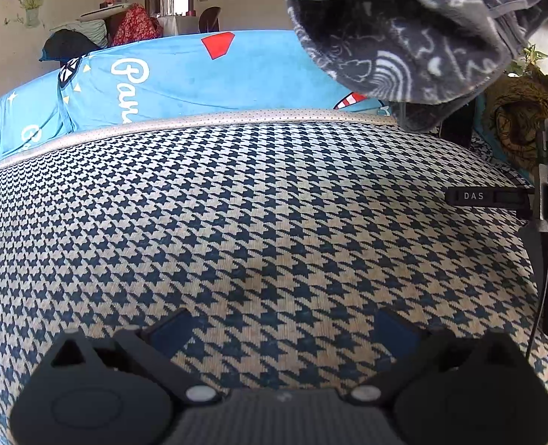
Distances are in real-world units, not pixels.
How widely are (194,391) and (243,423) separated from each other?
1.7 centimetres

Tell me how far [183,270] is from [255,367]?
75 mm

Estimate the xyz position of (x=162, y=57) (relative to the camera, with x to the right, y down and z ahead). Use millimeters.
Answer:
(-166, -247, 338)

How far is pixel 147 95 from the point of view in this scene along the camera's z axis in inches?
14.38

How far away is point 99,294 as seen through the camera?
14.4 cm

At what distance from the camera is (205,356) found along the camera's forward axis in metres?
0.12

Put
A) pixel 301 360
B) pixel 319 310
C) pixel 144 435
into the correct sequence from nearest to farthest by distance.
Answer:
pixel 144 435 < pixel 301 360 < pixel 319 310

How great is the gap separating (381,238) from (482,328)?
96 millimetres

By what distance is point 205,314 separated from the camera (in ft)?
0.46

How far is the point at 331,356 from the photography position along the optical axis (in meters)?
0.12

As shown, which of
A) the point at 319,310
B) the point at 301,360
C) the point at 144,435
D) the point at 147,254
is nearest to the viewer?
the point at 144,435

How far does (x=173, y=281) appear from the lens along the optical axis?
0.16 m

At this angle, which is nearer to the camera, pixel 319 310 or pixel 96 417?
pixel 96 417

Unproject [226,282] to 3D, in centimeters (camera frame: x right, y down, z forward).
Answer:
(-2.7, 3.4, 15.7)

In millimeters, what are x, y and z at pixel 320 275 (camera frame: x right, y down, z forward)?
(28, 31, 162)

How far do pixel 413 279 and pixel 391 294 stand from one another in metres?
0.02

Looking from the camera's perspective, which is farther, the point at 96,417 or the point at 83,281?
the point at 83,281

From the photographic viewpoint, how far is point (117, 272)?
0.519 ft

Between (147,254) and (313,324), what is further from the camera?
(147,254)

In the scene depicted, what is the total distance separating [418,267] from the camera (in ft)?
0.55

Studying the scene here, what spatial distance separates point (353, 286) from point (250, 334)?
0.07 m

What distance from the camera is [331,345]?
0.418 ft

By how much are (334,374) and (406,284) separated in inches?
3.00
